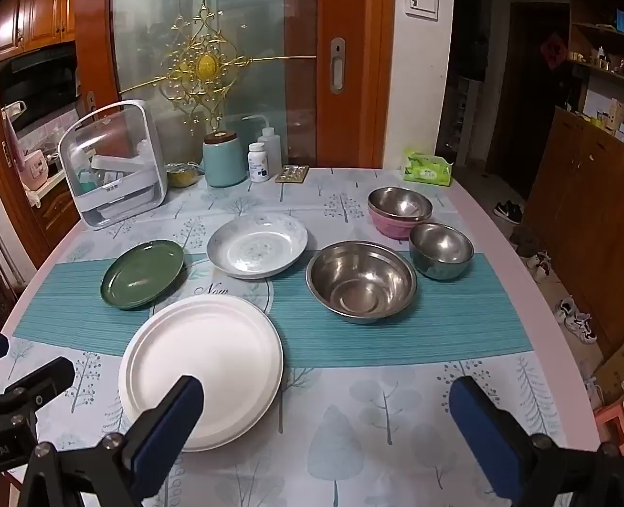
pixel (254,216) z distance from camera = 56 cm.
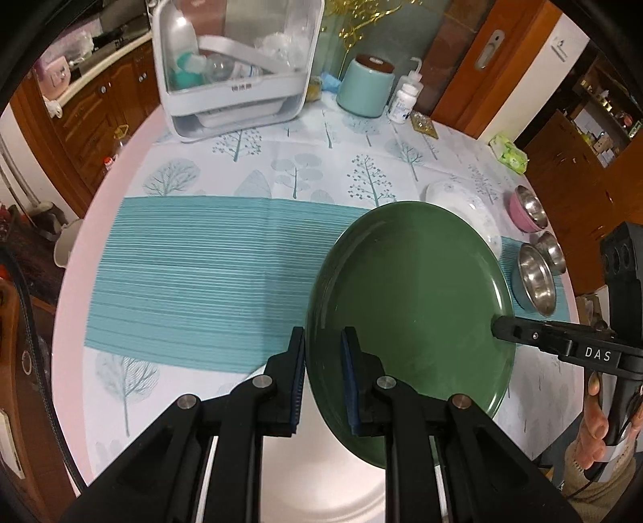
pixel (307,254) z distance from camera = 31 cm.
